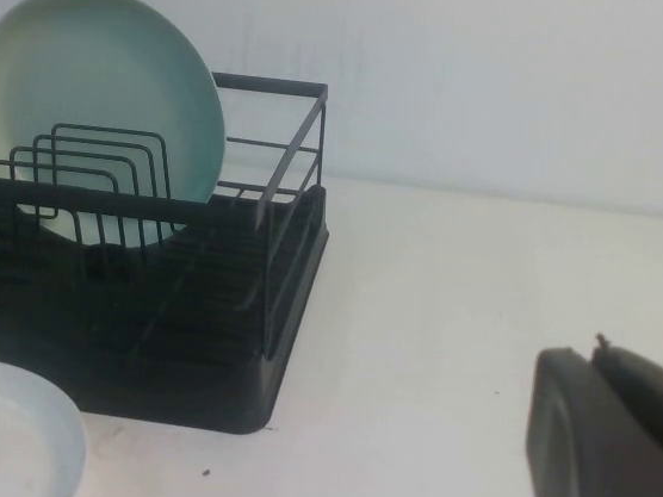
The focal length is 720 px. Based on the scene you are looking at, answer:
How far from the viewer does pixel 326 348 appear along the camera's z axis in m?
0.473

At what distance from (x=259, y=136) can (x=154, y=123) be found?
277 millimetres

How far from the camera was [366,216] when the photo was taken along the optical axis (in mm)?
698

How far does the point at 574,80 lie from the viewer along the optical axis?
0.714 metres

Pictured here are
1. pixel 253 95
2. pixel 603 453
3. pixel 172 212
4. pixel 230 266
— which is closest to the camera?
pixel 603 453

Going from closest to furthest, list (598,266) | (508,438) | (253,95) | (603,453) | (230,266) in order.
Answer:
(603,453) < (508,438) < (230,266) < (598,266) < (253,95)

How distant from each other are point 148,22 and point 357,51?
0.968 feet

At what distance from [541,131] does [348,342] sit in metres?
0.372

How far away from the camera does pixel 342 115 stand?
2.480ft

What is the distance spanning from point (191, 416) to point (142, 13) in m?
0.262

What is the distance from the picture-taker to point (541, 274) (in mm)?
608

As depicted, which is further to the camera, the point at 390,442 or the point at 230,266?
the point at 230,266

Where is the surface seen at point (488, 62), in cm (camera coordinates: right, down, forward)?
(15.3, -18.2, 71.6)

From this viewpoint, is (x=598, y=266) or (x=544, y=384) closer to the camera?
(x=544, y=384)

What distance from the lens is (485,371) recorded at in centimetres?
46.5

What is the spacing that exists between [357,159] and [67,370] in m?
0.453

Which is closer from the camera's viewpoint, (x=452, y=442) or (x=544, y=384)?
(x=544, y=384)

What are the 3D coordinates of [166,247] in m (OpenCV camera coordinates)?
(-0.116, -0.001, 0.504)

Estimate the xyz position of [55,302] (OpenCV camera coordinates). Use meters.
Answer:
(-0.164, 0.032, 0.425)

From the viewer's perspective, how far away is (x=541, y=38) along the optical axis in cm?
70.1

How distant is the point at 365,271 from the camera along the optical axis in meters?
0.586

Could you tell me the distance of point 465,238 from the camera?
665 mm

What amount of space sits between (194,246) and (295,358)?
110 millimetres
